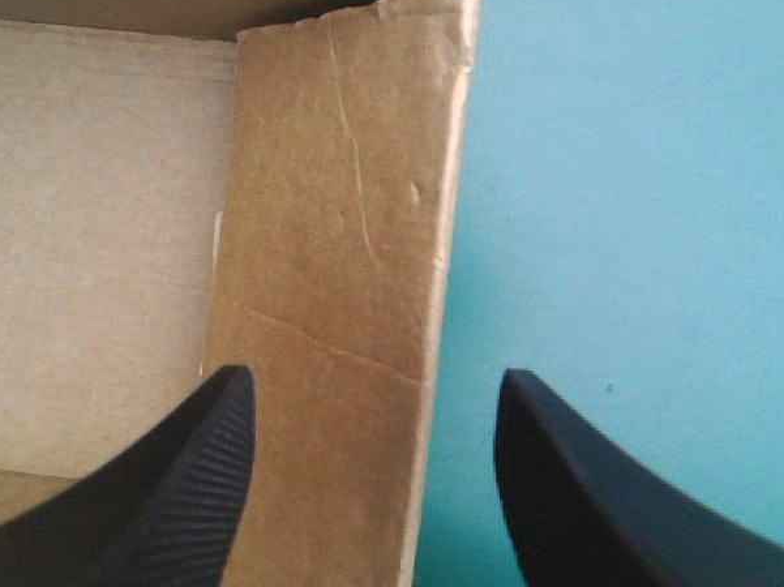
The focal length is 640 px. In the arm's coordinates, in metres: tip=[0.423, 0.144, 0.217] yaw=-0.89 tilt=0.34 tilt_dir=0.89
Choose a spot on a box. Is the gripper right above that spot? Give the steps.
Box: at (110, 281)
Going straight down, the gripper lands at: (394, 320)
Gap right in the image ≈ -0.107 m
Gap up in the image ≈ 0.014 m
Image right, in the arm's axes = (cos(yaw), sin(yaw)) = (cos(-0.89), sin(-0.89)) = (0.629, -0.777)
Image up, in the arm's axes = (-sin(yaw), cos(yaw)) = (0.777, 0.629)
Move = gap right × image right + gap up × image up = -0.107 × (0.629, -0.777) + 0.014 × (0.777, 0.629) = (-0.056, 0.092) m
Goal = tip + move = (0.423, 0.144) + (-0.056, 0.092) = (0.367, 0.236) m
Length of the move = √((-0.056)² + 0.092²) = 0.108 m
Lined up (within 0.02 m)? 0.108 ≥ 0.02, so no
